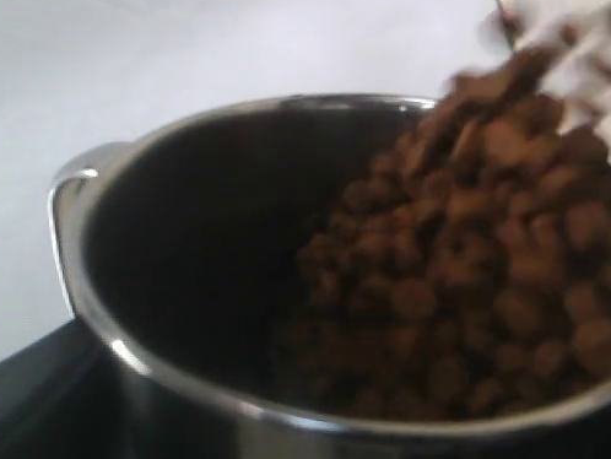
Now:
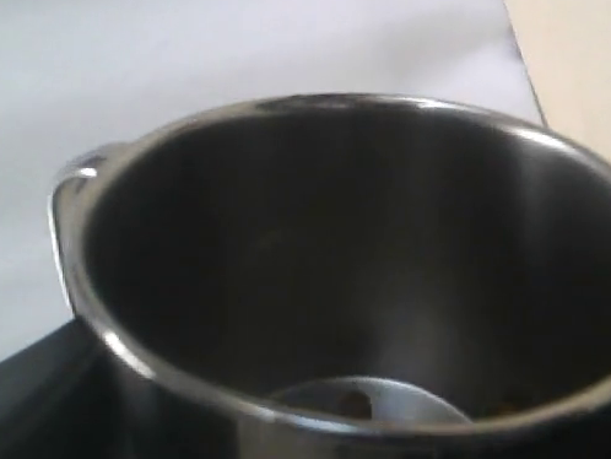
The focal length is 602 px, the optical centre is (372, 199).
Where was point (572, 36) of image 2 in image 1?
out of view
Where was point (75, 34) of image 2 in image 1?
out of view
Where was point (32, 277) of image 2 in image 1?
out of view
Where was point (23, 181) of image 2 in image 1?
out of view
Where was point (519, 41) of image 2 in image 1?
out of view
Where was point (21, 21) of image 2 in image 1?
out of view
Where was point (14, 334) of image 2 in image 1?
out of view
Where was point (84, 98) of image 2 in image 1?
out of view
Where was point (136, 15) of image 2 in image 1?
out of view
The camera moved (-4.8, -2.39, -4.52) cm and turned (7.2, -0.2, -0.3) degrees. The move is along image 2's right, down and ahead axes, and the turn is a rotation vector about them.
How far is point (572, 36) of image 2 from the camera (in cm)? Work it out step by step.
In image 1: out of view, so can't triangulate
Depth ≈ 44.0 cm
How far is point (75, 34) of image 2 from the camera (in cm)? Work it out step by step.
In image 1: out of view, so can't triangulate
Depth ≈ 36.2 cm
